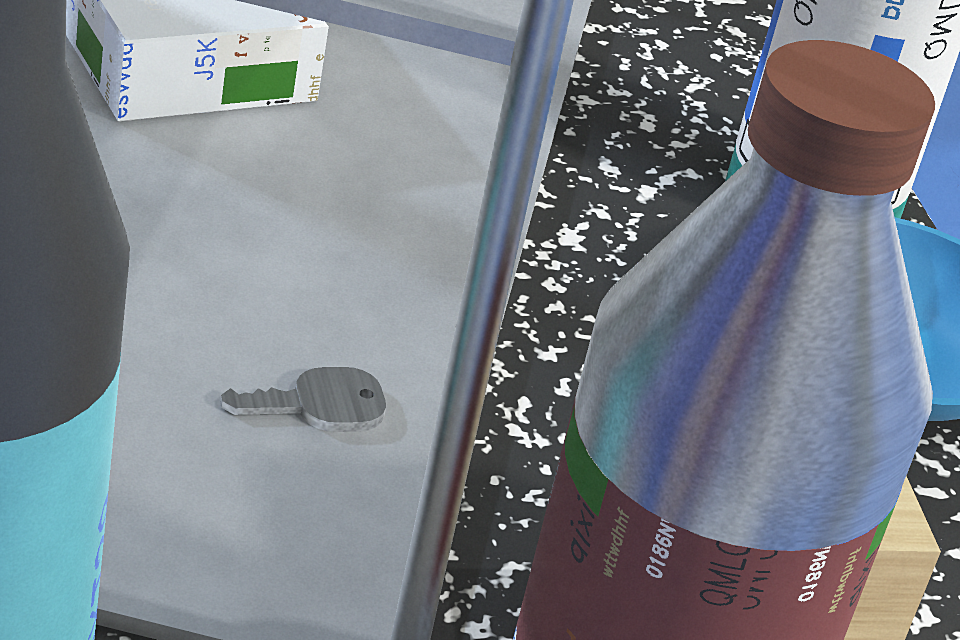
What's the distance from my viewpoint to pixel (159,200)? [mm] Estimated at 647 millimeters.
How far is pixel (353,117) from me, looking through this camera? [mm] Roughly 703 millimeters.
Would the bottle at (751,384) be farther from the viewpoint than the key at (319,400)? Nope
depth from camera for pixel (819,494)
[mm] Roughly 386 millimeters.
Distance of pixel (177,571) from the lens? [mm] Pixel (177,571) sits about 523 millimeters away.
closer to camera: pixel (159,568) or pixel (815,190)? Pixel (815,190) is nearer.
